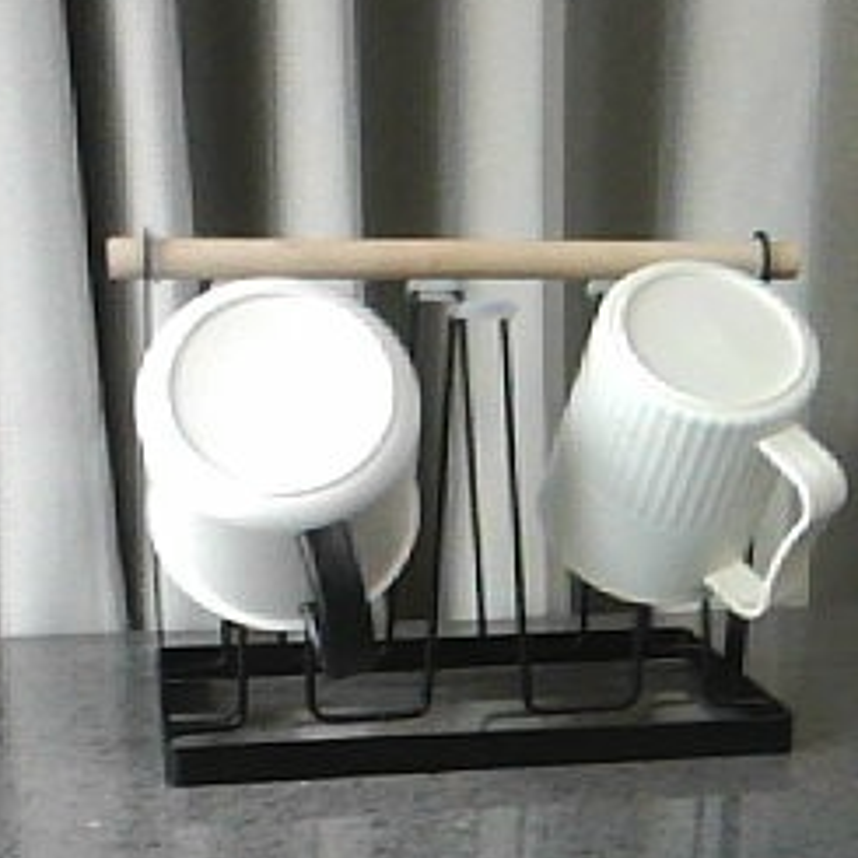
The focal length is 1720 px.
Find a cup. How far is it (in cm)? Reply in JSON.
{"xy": [677, 436], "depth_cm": 55.8}
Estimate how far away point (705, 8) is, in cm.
75.8
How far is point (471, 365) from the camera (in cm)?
64.5
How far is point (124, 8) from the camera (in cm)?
69.3
